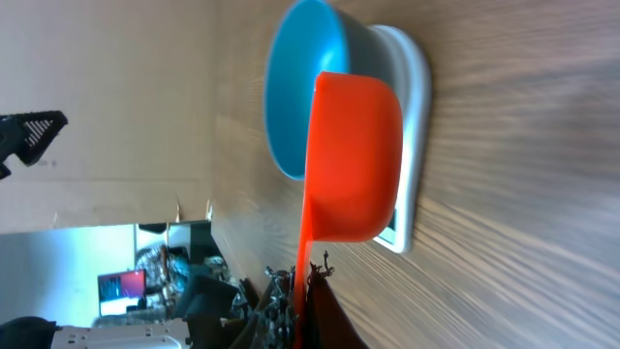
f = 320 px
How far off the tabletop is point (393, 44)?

It's 37 millimeters up.

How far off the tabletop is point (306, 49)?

It's 72 millimeters up.

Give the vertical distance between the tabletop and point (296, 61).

It's 76 millimeters up.

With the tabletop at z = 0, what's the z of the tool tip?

The drop is 196 millimeters.

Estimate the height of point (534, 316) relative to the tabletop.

It's 0 millimeters up.

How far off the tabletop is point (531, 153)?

It's 0 millimeters up.

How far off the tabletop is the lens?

It's 242 millimeters up.

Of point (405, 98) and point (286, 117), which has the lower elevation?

Point (405, 98) is lower.

